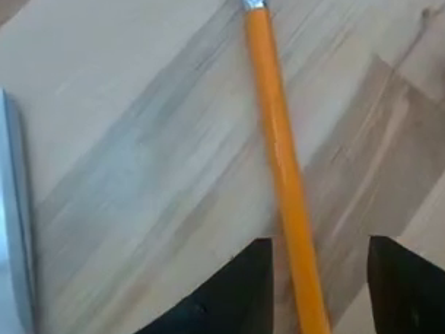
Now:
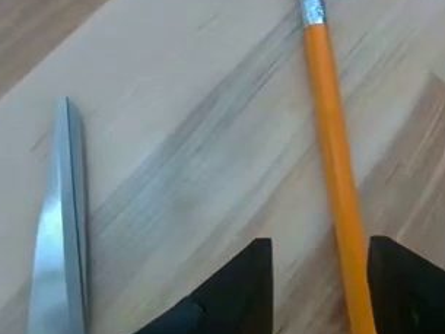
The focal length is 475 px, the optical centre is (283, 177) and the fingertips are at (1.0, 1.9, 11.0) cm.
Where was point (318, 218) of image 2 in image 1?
[264, 200]
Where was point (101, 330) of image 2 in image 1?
[50, 323]
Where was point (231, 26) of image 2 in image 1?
[171, 12]
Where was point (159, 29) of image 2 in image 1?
[98, 17]
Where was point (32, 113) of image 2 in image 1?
out of view
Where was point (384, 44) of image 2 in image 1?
[325, 27]
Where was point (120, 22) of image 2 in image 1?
[56, 10]
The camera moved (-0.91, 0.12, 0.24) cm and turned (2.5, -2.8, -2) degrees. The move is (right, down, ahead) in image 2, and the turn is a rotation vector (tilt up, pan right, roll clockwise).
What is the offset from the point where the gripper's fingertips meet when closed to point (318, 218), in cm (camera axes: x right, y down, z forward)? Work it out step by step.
Match in image 1: (264, 200)
Lens distortion: small
Without the rotation = (264, 200) rotated by (-2.5, 2.8, 2) degrees = (286, 221)
Shift in x = 286 - 318 = -32 px
Pixels from centre = 286 - 283 = 3 px
Depth = (focal length * move right - pixels from centre * move ahead) / shift = (475 * (-0.91) - 3 * 0.24) / (-32) = (-432.25 - 0.72) / (-32) = -432.97 / (-32) = 13.5 cm
Right of the camera = (x - centre x) * depth / focal length = (318 - 283) * 13.5 / 475 = 1.0 cm
Down from the camera = (y - centre y) * depth / focal length = (218 - 177) * 13.5 / 475 = 1.2 cm
Offset = (right, down, depth) - fingertips = (1.0, 1.2, 13.5) - (1.0, 1.9, 11.0) = (0.0, -0.7, 2.5) cm
Would closing now pinch that exact spot? no
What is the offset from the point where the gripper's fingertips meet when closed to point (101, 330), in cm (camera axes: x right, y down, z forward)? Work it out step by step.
Match in image 1: (50, 323)
Lens distortion: small
Without the rotation = (50, 323) rotated by (-2.5, 2.8, 2) degrees = (70, 335)
Shift in x = 70 - 101 = -31 px
Pixels from centre = 70 - 283 = -213 px
Depth = (focal length * move right - pixels from centre * move ahead) / shift = (475 * (-0.91) - (-213) * 0.24) / (-31) = (-432.25 - (-51.12)) / (-31) = -381.13 / (-31) = 12.3 cm
Right of the camera = (x - centre x) * depth / focal length = (101 - 283) * 12.3 / 475 = -4.7 cm
Down from the camera = (y - centre y) * depth / focal length = (330 - 177) * 12.3 / 475 = 4.0 cm
Offset = (right, down, depth) - fingertips = (-4.7, 4.0, 12.3) - (1.0, 1.9, 11.0) = (-5.7, 2.1, 1.3) cm
Would closing now pinch that exact spot? no
